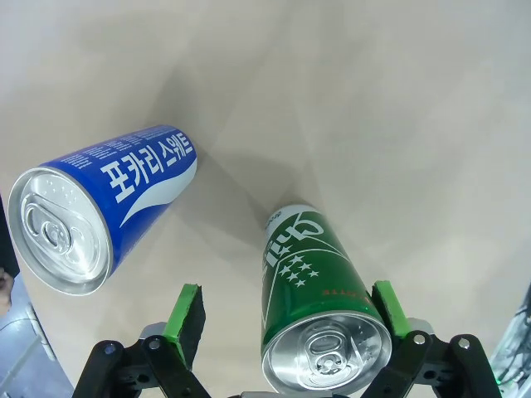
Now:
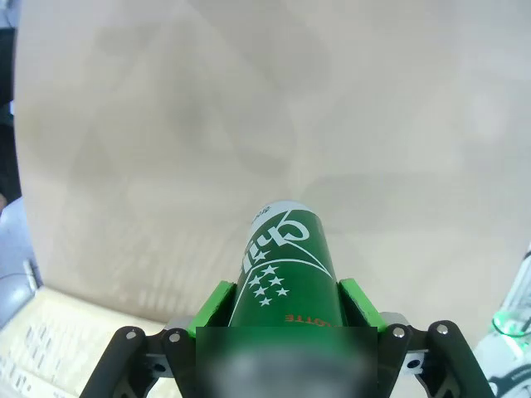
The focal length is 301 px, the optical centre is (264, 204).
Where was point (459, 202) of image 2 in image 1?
hidden
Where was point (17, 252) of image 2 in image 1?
[18, 297]
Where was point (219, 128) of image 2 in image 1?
[226, 328]
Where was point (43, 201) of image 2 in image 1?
[72, 351]
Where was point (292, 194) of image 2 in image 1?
hidden
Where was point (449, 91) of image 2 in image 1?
[431, 281]
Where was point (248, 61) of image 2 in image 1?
[248, 283]
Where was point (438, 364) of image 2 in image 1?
on the gripper
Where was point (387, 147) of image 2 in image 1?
hidden
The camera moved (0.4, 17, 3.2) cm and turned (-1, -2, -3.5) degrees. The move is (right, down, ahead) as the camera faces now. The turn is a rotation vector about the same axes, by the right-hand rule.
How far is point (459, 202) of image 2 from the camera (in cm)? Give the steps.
Match in image 1: hidden, so can't triangulate
Depth by eye ≈ 24.0 cm
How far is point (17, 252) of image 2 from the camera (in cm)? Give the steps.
Match in image 1: (18, 297)
Lens distortion: too large to triangulate
Depth by eye ≈ 141.8 cm
